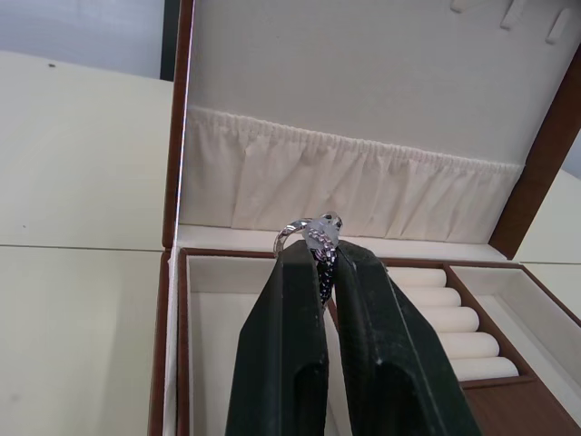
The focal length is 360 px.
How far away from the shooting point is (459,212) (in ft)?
0.753

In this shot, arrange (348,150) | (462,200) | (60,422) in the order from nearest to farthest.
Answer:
(60,422) → (348,150) → (462,200)

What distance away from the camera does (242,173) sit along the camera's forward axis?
0.593 feet

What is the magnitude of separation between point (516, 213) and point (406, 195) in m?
0.084

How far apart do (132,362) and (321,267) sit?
0.426ft

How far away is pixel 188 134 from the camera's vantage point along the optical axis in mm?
166

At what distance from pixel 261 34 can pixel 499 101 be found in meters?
0.141

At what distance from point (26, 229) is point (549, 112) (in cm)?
33.4

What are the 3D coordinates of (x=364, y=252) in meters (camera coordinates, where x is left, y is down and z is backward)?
(-0.018, 0.008, -0.088)

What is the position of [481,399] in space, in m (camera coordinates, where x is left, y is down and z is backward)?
(-0.074, 0.070, -0.137)

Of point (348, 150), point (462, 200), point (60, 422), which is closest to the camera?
point (60, 422)

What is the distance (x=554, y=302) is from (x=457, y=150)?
0.105 meters

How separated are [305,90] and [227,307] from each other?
11.3 cm

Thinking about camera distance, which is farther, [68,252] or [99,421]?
[68,252]

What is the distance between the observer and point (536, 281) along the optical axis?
220 millimetres

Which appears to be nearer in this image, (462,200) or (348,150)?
(348,150)

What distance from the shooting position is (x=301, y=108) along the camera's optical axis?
177 millimetres

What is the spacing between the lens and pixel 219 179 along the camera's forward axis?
7.05 inches

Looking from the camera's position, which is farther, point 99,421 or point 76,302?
point 76,302

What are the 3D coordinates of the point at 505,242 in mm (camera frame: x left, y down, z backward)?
(-146, 16, -241)

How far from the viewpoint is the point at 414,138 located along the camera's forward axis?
0.199 metres

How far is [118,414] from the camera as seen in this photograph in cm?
15.2

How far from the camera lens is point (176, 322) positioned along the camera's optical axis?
0.436 ft
